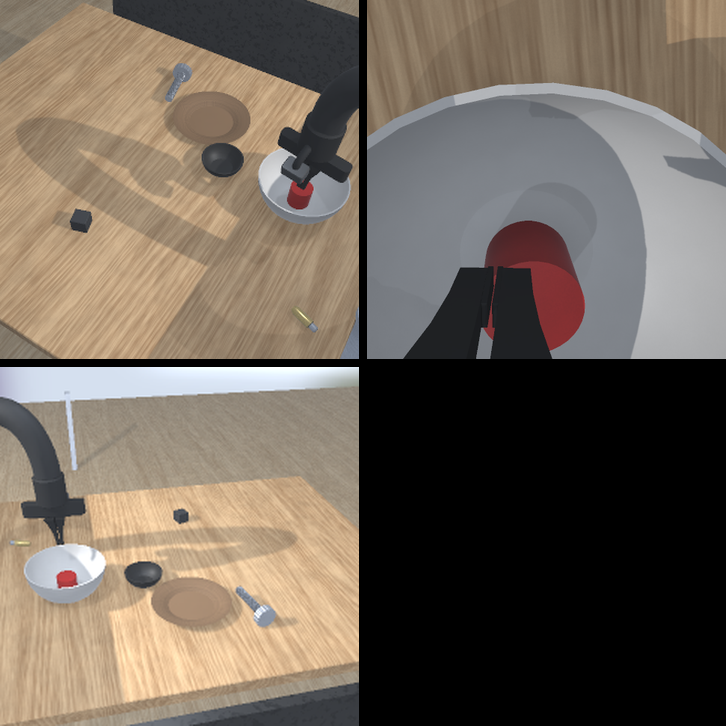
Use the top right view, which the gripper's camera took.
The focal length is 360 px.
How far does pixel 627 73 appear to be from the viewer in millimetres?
182

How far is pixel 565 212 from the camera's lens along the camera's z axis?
0.635 feet

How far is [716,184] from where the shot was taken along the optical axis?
13.3 cm

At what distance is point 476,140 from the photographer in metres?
0.154

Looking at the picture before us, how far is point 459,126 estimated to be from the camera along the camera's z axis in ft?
0.448

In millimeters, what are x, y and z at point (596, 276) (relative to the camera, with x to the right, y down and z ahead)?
(28, 55, 204)

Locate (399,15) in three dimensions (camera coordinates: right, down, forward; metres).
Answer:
(-0.069, -0.077, 0.164)

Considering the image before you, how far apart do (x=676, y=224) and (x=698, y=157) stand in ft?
0.179

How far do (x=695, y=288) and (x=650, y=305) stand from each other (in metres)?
0.029

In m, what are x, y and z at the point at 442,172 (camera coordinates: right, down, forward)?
(-0.048, -0.003, 0.164)

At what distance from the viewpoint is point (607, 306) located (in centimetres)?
20.3

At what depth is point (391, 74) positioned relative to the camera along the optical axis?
17.0cm

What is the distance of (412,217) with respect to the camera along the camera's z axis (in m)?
0.170

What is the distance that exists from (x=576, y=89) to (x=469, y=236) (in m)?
0.115

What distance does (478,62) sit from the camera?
0.173m
